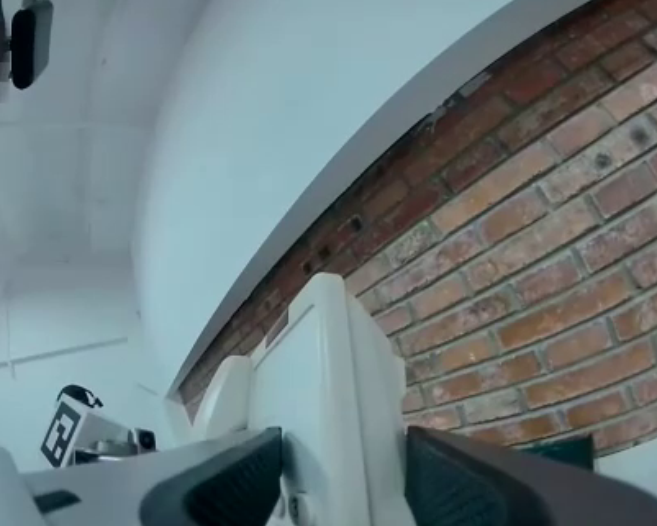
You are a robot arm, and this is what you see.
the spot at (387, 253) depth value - 52.3 centimetres
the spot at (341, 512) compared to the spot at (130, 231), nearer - The spot at (341, 512)
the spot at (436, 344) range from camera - 44.0 centimetres
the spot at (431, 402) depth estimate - 43.6 centimetres
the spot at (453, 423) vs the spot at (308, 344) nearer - The spot at (308, 344)
